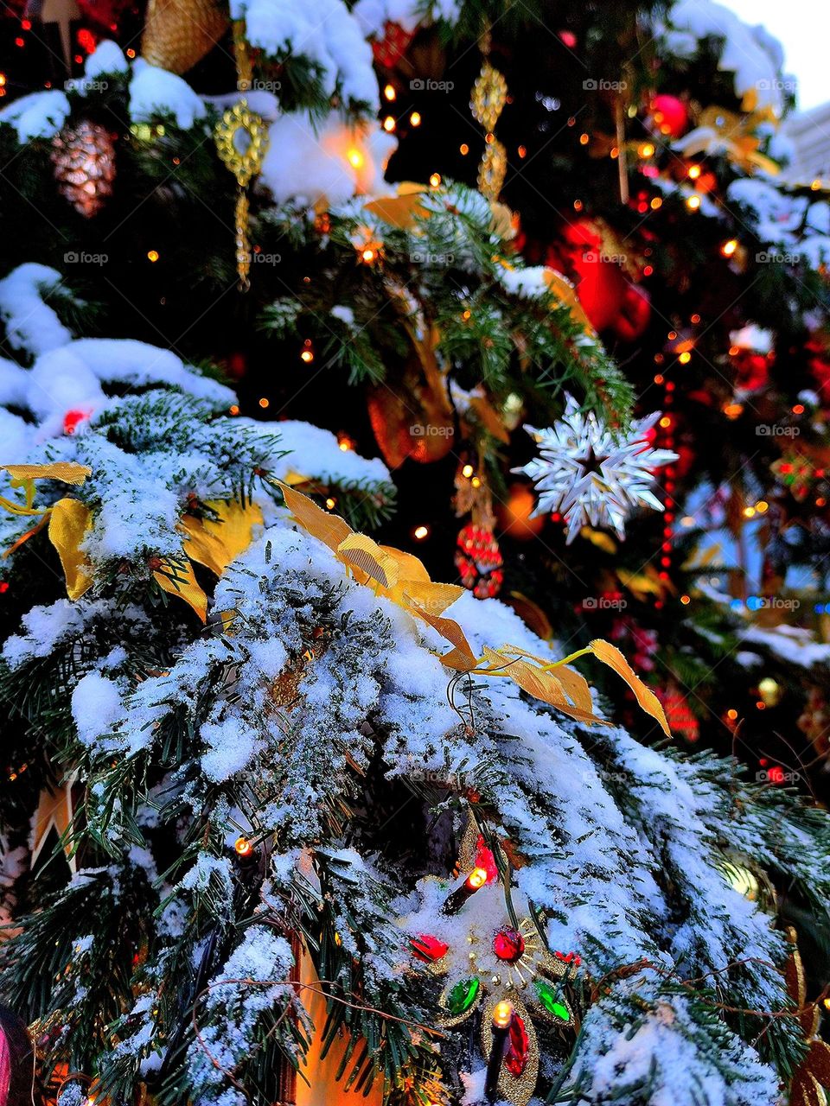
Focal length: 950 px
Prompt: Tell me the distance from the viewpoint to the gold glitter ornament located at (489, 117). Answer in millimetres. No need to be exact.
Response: 905

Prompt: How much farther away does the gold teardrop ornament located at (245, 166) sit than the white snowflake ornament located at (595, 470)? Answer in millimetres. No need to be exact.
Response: 140

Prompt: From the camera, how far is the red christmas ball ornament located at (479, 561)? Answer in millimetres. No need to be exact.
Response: 850

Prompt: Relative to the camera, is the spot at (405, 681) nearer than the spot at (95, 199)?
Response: Yes.

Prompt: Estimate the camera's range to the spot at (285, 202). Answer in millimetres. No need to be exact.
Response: 752

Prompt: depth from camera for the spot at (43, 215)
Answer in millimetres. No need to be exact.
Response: 715

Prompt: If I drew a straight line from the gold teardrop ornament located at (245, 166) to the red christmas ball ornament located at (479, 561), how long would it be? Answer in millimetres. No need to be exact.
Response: 379

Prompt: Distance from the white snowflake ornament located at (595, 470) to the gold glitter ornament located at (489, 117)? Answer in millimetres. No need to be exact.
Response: 486

